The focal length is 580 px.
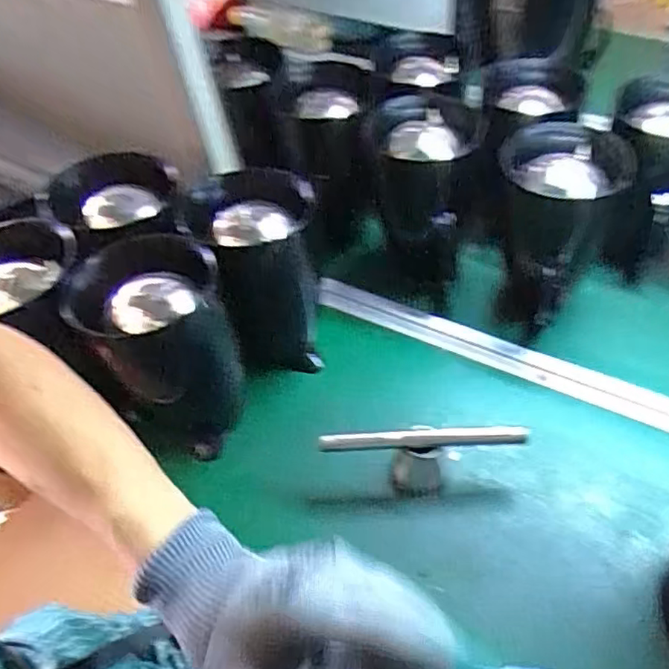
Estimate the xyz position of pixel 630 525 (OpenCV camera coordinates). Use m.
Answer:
(0.292, 0.187, 0.515)

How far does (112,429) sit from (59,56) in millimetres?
608

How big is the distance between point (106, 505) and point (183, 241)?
31.9 centimetres

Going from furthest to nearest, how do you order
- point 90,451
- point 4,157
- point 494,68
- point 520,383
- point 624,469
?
point 4,157, point 494,68, point 520,383, point 624,469, point 90,451

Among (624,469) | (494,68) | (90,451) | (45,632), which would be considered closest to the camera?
(90,451)

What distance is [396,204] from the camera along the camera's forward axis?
2.456 ft

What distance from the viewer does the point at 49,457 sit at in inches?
13.65

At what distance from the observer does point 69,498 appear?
1.127ft

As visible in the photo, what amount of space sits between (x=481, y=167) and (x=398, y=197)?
12.1 cm

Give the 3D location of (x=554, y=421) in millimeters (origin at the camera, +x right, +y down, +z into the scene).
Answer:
(244, 97, 609)

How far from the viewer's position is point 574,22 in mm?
1132

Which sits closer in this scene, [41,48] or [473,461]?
[473,461]

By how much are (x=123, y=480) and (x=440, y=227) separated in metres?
0.513

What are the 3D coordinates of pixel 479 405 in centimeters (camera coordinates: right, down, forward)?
(16.6, 8.3, 63.7)

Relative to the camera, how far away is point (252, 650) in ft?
0.805

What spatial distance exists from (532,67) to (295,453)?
1.846 ft

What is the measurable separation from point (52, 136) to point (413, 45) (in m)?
0.503

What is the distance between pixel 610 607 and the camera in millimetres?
470

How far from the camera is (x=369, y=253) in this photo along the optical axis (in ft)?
2.713

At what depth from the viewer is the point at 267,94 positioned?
2.695 ft

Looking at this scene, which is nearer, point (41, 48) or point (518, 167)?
point (518, 167)

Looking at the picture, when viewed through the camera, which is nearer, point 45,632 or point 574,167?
point 45,632

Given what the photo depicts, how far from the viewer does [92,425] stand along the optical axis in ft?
1.193
